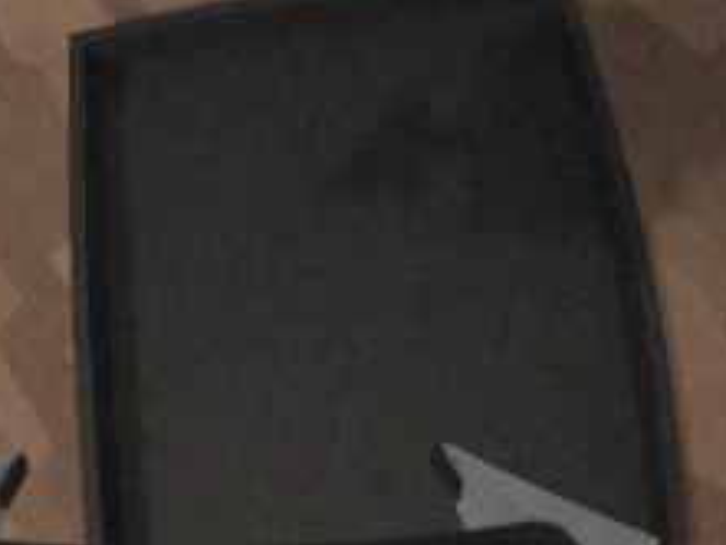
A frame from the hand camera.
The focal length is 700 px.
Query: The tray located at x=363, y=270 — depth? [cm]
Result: Depth: 24.8 cm.
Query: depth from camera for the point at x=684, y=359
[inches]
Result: About 9.6 in from the camera.
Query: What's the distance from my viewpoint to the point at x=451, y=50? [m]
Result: Estimated at 0.264 m.
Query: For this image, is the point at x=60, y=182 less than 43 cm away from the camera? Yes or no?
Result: Yes.
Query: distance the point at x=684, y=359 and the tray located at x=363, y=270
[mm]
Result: 125 mm
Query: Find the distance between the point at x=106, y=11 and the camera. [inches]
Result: Approximately 10.8 in.
